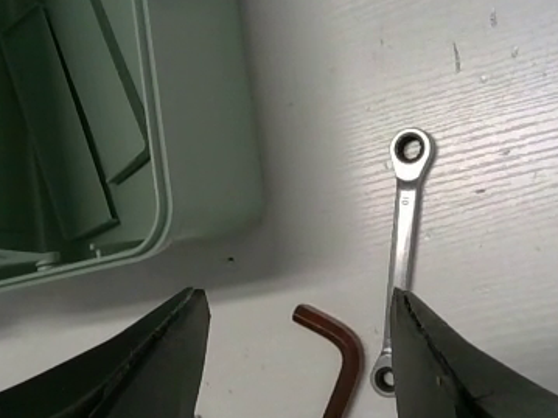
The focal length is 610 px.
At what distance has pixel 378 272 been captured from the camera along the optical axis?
0.32m

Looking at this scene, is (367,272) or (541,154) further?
(367,272)

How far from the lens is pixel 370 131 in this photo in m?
0.32

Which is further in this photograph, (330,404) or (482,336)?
(330,404)

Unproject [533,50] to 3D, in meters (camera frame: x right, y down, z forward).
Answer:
(0.122, -0.076, 0.285)

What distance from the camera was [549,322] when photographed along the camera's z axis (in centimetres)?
27.6

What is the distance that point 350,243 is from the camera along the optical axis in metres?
0.33

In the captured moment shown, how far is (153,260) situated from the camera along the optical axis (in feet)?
1.30

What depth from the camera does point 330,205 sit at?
334mm

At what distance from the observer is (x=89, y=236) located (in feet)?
1.36

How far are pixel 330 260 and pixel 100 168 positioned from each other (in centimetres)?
17.4

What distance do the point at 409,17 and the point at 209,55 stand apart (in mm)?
105

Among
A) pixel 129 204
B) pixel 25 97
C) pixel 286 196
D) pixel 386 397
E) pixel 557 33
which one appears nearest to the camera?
pixel 557 33

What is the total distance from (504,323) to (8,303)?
356 millimetres

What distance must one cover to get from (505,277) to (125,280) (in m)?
0.24

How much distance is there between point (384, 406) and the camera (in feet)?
1.03

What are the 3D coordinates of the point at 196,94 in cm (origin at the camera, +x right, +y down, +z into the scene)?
(-3.8, -5.3, 28.8)

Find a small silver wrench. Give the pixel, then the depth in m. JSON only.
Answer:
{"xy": [403, 243], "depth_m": 0.310}
